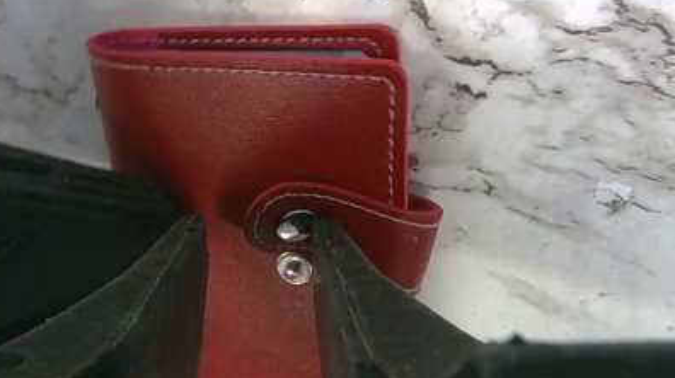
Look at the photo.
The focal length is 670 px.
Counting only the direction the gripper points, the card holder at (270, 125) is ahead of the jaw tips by 0.014 meters.
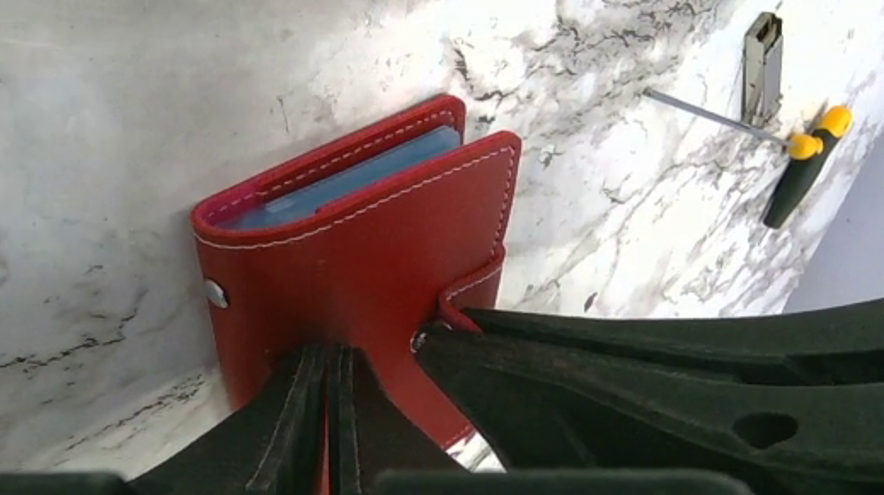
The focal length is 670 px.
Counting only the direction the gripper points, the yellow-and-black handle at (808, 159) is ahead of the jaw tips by 0.223 meters.
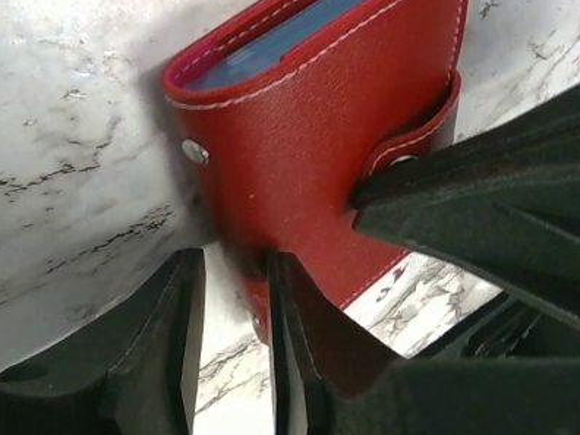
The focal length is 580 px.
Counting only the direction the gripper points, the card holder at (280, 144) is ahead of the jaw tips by 0.005 meters.
